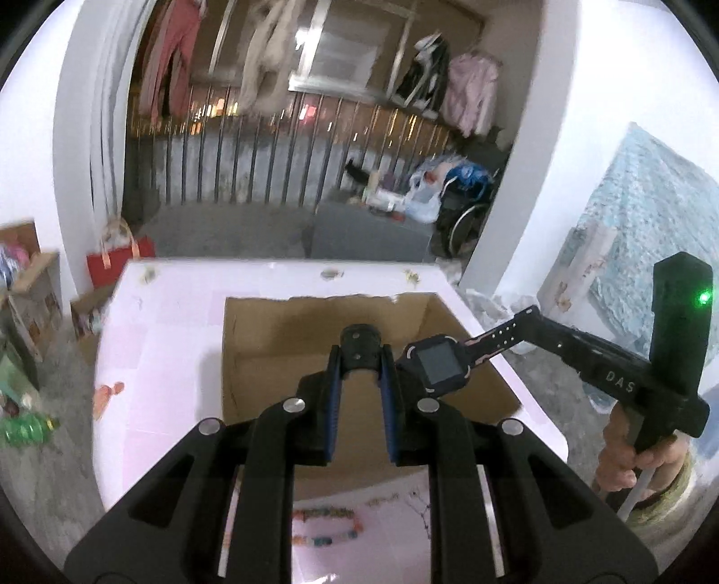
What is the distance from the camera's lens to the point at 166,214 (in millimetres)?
1704

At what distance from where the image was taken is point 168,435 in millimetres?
237

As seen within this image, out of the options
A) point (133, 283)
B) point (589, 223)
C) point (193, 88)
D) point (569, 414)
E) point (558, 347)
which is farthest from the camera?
point (193, 88)

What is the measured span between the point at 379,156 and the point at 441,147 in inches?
24.98

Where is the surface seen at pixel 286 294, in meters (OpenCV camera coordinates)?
(-0.141, 0.014, 0.516)

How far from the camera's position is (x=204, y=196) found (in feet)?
6.47

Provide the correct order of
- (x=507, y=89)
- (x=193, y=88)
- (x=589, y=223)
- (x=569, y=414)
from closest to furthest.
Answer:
(x=569, y=414)
(x=589, y=223)
(x=193, y=88)
(x=507, y=89)

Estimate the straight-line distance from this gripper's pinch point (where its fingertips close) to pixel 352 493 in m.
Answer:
0.23

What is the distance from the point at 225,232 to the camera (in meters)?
1.68

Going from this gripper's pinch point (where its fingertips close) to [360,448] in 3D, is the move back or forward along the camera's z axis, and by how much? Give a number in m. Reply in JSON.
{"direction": "forward", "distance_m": 0.169}

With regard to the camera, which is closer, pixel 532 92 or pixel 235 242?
pixel 532 92

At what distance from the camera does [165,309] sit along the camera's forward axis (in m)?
0.40

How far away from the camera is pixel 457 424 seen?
6.7cm

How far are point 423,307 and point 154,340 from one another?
1.415 ft

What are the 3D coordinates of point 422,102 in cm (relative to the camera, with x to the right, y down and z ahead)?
(40.9, -122.6, 151.0)

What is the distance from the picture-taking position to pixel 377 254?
131.1cm

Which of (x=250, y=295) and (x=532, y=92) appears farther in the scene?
(x=532, y=92)

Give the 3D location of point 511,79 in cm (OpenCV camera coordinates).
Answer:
(121.9, -168.6, 151.8)

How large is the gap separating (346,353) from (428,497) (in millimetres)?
279

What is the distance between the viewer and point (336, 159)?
7.087 feet

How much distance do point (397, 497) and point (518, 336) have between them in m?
0.23

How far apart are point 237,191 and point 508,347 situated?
2.35 m

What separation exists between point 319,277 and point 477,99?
199.4 centimetres

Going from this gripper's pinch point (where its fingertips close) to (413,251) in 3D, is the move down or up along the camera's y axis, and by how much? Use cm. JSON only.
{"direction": "up", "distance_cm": 19.6}

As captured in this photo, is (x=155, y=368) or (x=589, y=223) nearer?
(x=155, y=368)

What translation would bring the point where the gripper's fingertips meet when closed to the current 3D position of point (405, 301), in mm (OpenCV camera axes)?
(64, -14, 269)

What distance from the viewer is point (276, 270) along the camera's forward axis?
57.4cm
